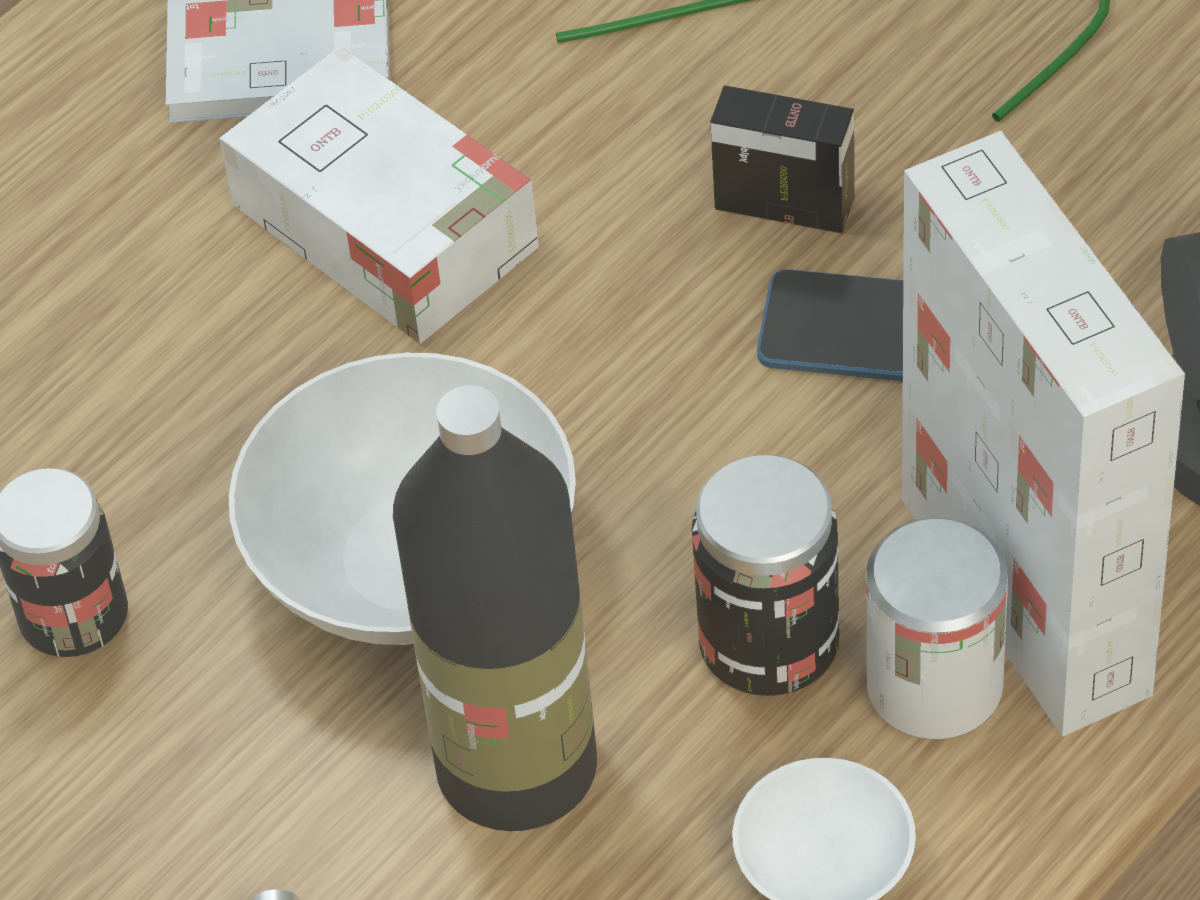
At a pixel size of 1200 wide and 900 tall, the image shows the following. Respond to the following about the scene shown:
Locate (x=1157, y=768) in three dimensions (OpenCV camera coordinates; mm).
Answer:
(298, 170, 2082)

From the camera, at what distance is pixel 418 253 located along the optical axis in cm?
224.8

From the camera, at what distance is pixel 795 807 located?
6.800 ft

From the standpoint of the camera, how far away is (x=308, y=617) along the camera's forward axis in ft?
6.89

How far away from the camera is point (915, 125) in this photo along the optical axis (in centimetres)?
237.0

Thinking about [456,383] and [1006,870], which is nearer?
[1006,870]

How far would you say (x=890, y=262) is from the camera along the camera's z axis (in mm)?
2305

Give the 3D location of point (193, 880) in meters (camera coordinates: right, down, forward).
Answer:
(-0.217, 0.229, 2.074)

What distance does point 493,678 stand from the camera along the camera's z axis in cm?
196.5

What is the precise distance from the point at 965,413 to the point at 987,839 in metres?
0.23

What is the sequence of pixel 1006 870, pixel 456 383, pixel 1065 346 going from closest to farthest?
pixel 1065 346 → pixel 1006 870 → pixel 456 383

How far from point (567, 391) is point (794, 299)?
0.14 meters

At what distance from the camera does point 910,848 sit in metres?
2.03

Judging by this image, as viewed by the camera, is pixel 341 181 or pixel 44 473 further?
pixel 341 181

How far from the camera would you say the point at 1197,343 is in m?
2.09

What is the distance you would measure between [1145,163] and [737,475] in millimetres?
424

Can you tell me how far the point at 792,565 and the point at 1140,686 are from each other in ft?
0.70
